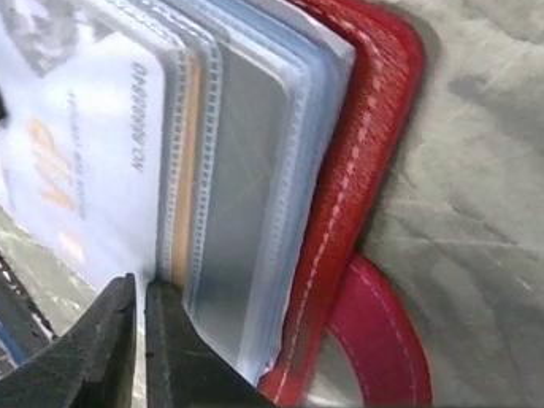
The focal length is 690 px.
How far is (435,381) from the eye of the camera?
12.0 centimetres

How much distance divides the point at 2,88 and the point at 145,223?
4.1 cm

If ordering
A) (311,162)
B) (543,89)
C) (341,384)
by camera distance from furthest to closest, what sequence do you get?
(341,384) → (311,162) → (543,89)

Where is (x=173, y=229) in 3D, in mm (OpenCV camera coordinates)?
(-19, 5, 130)

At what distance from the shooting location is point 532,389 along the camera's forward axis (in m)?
0.106

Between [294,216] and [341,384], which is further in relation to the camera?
[341,384]

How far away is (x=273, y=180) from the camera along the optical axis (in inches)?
4.23

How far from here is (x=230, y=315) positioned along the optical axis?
13.5 cm

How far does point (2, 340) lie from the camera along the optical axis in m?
0.309

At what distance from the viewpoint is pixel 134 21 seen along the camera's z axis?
100 mm

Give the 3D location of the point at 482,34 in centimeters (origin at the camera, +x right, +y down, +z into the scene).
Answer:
(2.3, -1.9, 8.2)

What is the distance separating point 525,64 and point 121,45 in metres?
0.057

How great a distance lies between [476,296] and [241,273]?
0.135 ft

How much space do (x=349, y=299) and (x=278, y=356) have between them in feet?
0.089

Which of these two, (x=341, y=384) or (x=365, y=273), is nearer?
(x=365, y=273)

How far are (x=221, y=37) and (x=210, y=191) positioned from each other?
0.030 m

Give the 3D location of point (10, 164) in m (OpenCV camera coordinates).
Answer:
(-0.062, -0.009, 0.156)

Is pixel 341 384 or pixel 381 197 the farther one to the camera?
pixel 341 384

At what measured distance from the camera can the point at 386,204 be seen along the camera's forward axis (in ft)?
0.347

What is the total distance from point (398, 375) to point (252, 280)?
0.097 ft

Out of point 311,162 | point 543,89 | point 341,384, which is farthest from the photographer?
point 341,384

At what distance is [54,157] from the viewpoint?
0.141m

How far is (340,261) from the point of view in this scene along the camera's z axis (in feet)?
0.381
